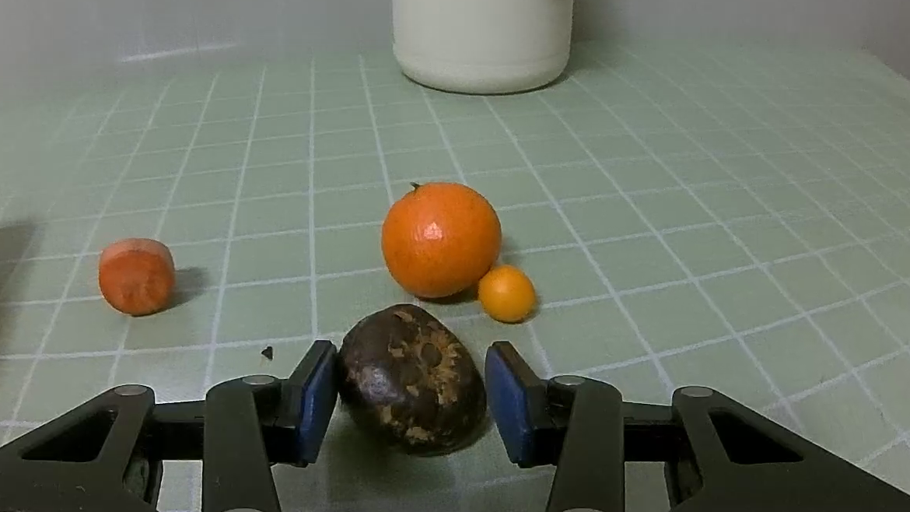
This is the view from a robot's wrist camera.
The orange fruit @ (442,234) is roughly 4.2 cm across.
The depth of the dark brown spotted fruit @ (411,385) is 13.3 cm.
